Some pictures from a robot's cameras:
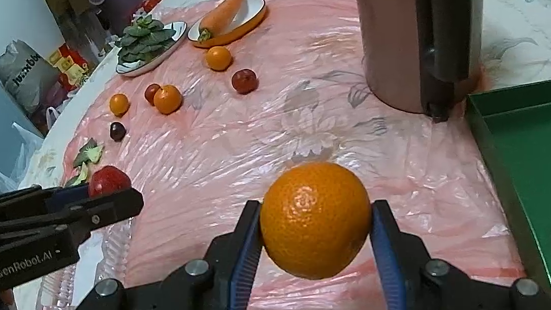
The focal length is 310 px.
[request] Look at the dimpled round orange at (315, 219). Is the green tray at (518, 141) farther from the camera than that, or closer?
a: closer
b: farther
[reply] b
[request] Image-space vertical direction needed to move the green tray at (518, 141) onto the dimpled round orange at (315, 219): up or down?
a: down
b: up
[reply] a
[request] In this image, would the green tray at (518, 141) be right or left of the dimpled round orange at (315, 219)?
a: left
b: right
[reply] b
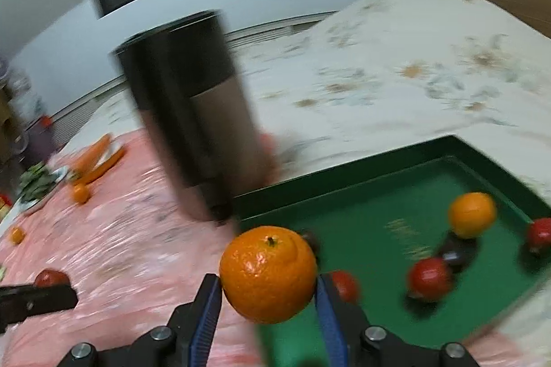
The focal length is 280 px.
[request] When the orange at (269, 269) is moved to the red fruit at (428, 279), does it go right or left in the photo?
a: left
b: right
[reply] b
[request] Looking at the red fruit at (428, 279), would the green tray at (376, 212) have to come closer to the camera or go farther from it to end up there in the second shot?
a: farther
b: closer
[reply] b
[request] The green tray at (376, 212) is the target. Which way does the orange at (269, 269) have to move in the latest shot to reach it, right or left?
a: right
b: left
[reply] a
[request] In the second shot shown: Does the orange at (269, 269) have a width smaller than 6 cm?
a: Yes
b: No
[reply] a
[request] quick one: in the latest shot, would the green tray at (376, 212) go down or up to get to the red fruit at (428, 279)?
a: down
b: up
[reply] a
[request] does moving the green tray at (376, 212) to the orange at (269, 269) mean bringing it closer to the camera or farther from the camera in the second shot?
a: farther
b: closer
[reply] b
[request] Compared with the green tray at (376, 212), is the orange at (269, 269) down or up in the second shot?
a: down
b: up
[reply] a
